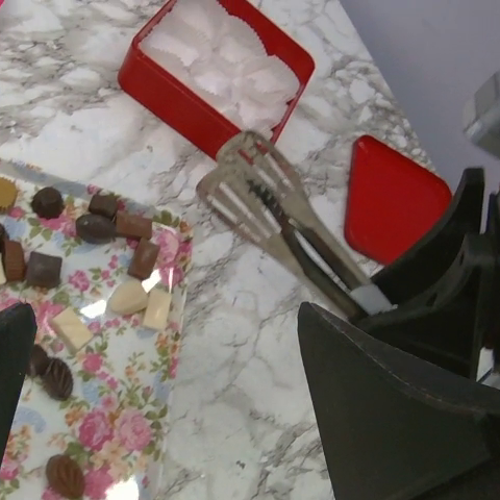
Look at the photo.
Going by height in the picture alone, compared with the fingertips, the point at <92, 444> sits lower.
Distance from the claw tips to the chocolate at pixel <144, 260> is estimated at 270 mm.
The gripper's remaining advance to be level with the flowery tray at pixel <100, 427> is 50 mm.
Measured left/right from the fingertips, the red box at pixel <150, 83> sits 28 mm to the left.
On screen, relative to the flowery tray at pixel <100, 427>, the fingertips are higher.
